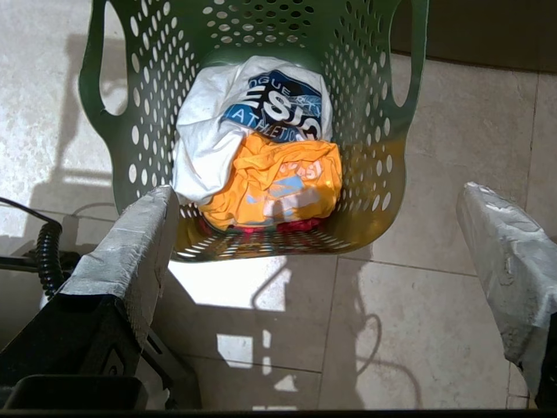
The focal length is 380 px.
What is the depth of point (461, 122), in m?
0.677
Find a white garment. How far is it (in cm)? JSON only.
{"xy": [261, 102], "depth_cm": 48.0}
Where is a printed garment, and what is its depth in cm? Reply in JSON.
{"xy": [282, 189], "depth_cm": 51.2}
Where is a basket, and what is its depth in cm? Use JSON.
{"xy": [186, 35], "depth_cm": 54.6}
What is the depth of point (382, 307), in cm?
65.5
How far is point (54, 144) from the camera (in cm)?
63.8
